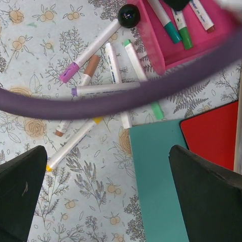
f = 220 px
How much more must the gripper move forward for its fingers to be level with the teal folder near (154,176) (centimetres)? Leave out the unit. 6.4
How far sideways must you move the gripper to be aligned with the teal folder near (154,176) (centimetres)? right: 6.8
